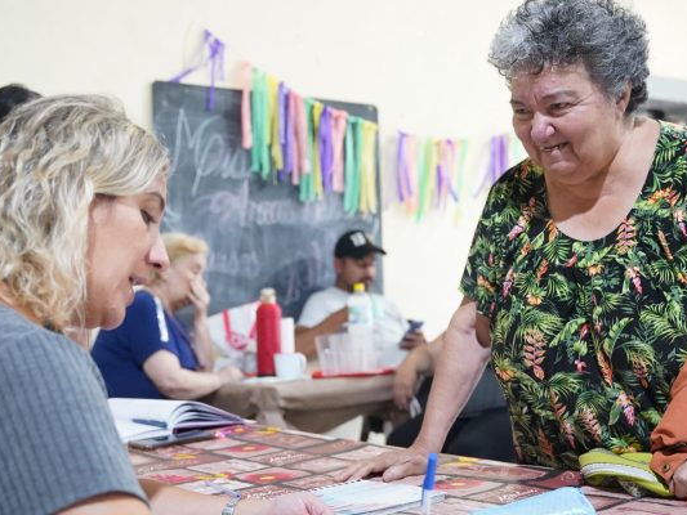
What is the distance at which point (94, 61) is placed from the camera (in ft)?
14.2

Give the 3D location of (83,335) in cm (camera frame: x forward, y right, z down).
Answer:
(130, -31, 9)

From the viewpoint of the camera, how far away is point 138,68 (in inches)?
176

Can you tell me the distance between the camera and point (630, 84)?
1879 millimetres

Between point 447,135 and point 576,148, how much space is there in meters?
3.77

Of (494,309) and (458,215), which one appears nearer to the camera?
(494,309)

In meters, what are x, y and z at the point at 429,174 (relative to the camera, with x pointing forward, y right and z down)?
(5.47, 0.44, -0.42)

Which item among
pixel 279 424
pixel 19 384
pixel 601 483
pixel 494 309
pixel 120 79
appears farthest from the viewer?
pixel 120 79

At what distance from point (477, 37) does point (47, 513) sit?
511cm

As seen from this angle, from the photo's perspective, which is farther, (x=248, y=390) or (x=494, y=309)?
(x=248, y=390)

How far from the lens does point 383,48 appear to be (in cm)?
534

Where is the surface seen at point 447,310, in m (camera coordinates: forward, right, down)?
(5.64, 0.55, 0.28)

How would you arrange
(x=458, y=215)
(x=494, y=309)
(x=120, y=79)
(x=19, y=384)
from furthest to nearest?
(x=458, y=215)
(x=120, y=79)
(x=494, y=309)
(x=19, y=384)

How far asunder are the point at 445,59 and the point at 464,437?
2862mm

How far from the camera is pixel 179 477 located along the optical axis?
1.83 m

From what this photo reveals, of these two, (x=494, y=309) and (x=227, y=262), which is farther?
(x=227, y=262)

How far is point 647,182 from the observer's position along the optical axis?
181 cm

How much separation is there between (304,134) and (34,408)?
401 cm

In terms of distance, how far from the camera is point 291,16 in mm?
5001

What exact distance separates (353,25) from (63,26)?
1.51m

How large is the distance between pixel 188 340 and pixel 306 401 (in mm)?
603

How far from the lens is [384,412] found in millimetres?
3954

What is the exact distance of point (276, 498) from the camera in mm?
1469
